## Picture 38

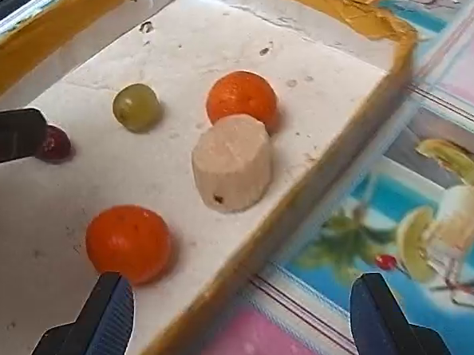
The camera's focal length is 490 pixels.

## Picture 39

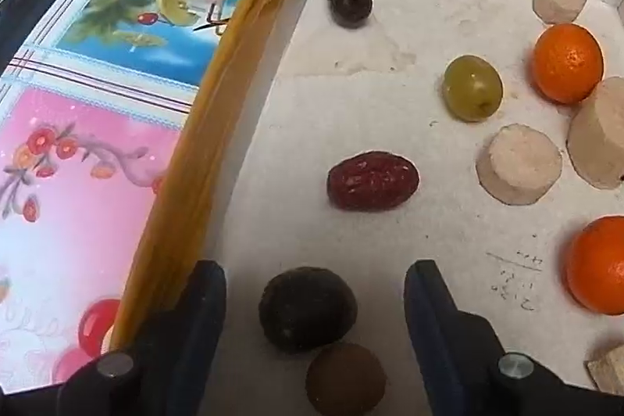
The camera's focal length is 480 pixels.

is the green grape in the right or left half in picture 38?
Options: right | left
left
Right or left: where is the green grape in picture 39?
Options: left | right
right
